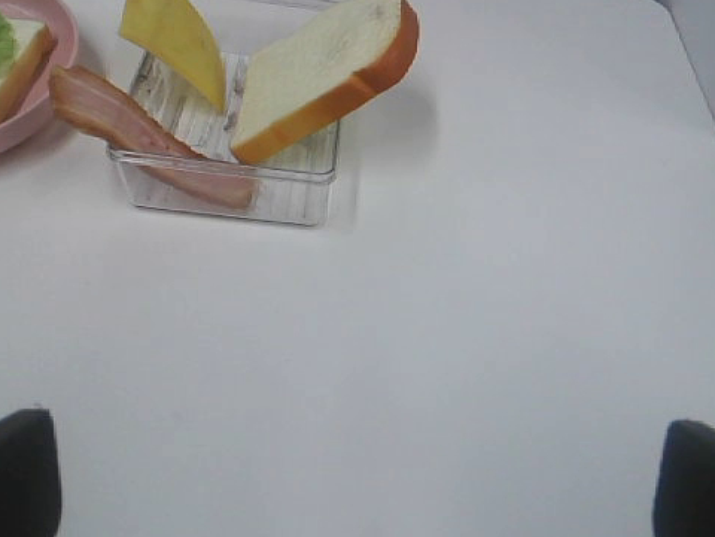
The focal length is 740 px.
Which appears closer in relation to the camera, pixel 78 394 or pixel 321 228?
pixel 78 394

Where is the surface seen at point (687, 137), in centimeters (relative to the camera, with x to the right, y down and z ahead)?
(23.8, -9.4, 54.0)

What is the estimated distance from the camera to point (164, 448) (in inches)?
14.24

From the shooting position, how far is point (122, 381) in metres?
0.383

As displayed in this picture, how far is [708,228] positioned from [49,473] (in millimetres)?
461

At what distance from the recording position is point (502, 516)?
351 mm

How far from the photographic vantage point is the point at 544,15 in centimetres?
62.8

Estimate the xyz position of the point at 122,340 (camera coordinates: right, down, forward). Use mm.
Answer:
(-125, 38, 398)

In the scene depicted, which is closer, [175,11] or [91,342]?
[91,342]

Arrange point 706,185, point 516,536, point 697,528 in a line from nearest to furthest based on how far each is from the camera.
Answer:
point 697,528 < point 516,536 < point 706,185

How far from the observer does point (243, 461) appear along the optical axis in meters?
0.360

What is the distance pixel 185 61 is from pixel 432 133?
173 mm

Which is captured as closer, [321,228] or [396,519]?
[396,519]

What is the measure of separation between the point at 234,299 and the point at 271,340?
0.036 meters

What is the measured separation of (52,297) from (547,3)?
18.41 inches

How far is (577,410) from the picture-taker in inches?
15.37

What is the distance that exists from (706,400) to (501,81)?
0.282m

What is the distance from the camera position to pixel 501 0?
63.8cm

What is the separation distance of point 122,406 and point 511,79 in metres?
0.373

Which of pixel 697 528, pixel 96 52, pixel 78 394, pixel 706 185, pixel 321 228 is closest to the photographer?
pixel 697 528

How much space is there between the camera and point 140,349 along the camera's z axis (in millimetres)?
396

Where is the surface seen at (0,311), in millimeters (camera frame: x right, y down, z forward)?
(-191, 23, 405)

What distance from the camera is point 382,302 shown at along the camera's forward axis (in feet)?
1.401
